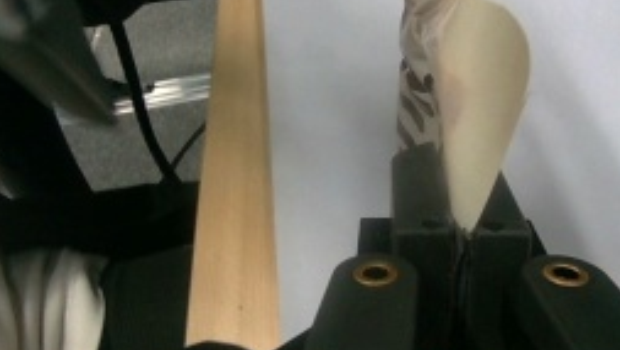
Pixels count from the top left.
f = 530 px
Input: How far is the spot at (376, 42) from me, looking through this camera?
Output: 34.8 cm
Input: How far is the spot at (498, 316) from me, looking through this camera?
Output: 8.1 cm
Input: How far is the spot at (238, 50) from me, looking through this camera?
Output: 40.6 cm
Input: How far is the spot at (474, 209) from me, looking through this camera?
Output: 8.8 cm
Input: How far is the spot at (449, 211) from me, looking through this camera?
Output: 8.7 cm
